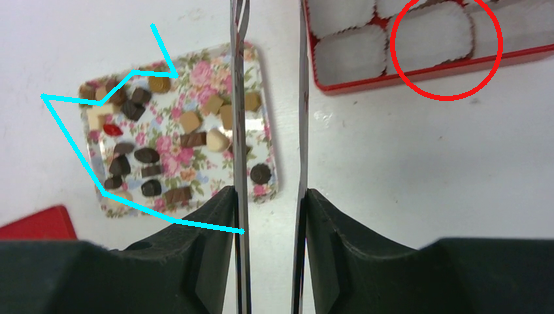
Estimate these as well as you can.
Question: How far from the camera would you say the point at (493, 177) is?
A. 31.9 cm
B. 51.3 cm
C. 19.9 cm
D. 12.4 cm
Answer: A.

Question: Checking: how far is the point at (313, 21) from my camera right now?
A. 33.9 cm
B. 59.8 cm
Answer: A.

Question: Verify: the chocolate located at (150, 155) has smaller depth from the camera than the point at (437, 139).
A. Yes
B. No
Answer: B.

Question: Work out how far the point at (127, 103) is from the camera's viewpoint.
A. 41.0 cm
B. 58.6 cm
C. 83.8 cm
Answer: A.

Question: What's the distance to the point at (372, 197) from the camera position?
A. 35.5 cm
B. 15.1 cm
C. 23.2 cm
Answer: A.

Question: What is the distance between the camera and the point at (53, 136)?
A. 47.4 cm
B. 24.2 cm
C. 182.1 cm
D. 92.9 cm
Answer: A.

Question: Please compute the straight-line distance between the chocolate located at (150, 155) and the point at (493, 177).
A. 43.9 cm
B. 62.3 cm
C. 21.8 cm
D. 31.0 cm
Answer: A.

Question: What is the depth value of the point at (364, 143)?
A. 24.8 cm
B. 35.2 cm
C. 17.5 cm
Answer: B.

